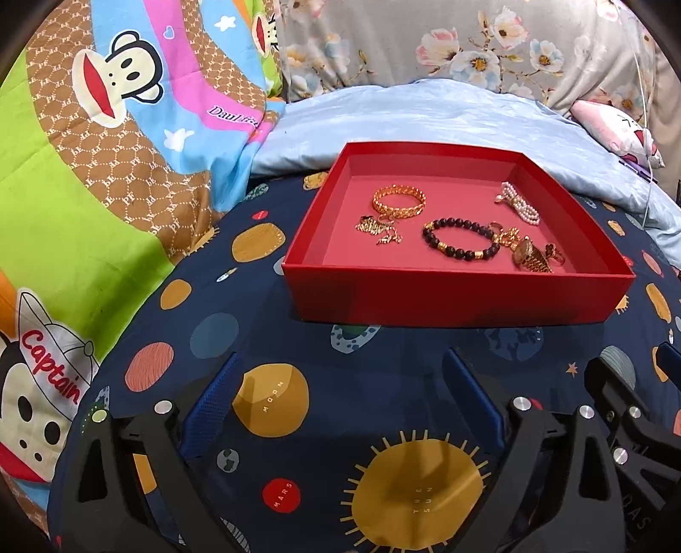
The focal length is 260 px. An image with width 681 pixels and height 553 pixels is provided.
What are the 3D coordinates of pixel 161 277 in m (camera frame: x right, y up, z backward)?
(-0.191, -0.002, -0.230)

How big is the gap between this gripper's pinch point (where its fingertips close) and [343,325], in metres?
0.034

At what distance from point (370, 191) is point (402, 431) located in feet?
0.826

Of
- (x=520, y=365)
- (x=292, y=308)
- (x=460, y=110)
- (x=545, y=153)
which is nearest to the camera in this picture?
(x=520, y=365)

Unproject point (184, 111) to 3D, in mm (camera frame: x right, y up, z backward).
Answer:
(-287, 303, -347)

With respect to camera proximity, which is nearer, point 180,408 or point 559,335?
point 180,408

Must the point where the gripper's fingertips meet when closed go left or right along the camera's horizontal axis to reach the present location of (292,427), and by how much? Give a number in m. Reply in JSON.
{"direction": "left", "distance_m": 0.025}

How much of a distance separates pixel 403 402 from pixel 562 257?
20.1cm

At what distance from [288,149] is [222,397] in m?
0.355

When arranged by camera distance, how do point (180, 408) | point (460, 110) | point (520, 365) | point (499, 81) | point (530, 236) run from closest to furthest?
point (180, 408) < point (520, 365) < point (530, 236) < point (460, 110) < point (499, 81)

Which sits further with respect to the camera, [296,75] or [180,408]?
[296,75]

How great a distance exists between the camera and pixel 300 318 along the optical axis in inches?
6.77

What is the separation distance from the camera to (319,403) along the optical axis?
0.417 feet

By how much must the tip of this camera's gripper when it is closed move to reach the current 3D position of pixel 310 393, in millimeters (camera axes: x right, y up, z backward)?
(-16, -29, -1)

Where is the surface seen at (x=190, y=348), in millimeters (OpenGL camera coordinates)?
(-108, -52, -160)

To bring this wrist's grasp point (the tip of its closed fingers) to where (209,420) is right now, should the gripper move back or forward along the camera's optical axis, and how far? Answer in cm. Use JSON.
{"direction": "back", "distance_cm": 5.6}

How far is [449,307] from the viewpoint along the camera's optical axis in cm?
13.7

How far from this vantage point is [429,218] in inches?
9.43

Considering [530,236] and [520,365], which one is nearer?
[520,365]

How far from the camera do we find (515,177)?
0.277m

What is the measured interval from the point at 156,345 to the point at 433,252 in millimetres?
237

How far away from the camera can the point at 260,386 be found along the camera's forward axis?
133 mm

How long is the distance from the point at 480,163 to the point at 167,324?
15.19 inches

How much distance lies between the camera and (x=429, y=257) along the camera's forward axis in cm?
20.1

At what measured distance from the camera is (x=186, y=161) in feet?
1.022

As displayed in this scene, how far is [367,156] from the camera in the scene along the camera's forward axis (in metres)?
0.307

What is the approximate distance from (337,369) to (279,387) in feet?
0.113
